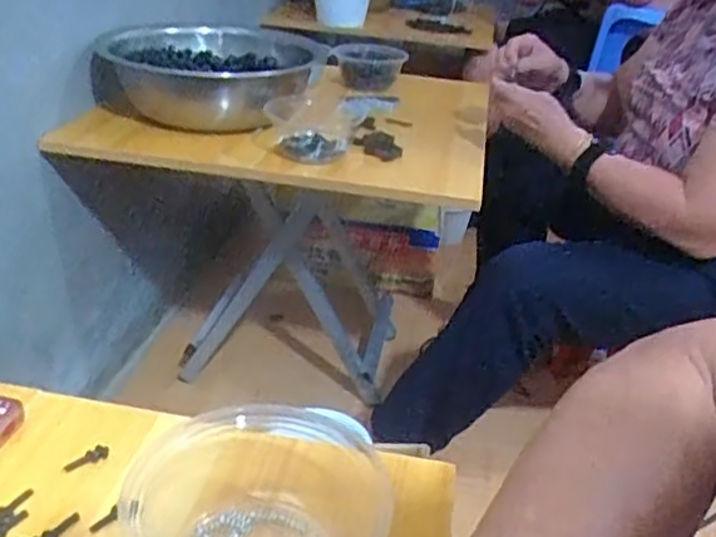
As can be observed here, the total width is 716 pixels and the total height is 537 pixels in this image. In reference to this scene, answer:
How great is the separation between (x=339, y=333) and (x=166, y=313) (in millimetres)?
410

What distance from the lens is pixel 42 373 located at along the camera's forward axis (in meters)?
1.07

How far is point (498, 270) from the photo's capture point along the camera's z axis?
3.204ft

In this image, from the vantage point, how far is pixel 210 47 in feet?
4.06

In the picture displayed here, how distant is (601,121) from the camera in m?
1.17

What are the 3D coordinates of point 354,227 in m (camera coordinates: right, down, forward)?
(-0.008, -0.091, 1.635)

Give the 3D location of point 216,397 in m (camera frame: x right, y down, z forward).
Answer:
(-0.270, 0.245, 1.397)

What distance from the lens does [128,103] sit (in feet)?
3.66

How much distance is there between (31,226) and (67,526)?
0.67 m

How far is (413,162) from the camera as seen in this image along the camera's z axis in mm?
1075

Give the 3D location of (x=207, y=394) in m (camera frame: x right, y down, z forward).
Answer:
(-0.285, 0.238, 1.387)

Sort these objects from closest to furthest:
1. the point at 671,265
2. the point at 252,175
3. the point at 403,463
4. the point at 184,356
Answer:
the point at 403,463 → the point at 671,265 → the point at 252,175 → the point at 184,356

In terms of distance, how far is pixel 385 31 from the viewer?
2.05m

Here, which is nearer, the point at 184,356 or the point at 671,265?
the point at 671,265

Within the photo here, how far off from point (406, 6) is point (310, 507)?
204.6 centimetres

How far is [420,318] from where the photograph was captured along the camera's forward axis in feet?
5.31

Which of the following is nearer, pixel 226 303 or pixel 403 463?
pixel 403 463

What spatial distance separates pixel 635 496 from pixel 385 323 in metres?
1.27

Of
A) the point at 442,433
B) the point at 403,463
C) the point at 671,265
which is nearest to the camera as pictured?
the point at 403,463

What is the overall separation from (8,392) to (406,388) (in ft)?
2.16

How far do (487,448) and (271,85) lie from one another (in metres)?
0.67

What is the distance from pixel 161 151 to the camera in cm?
101.6

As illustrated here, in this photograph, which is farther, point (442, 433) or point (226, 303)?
point (226, 303)
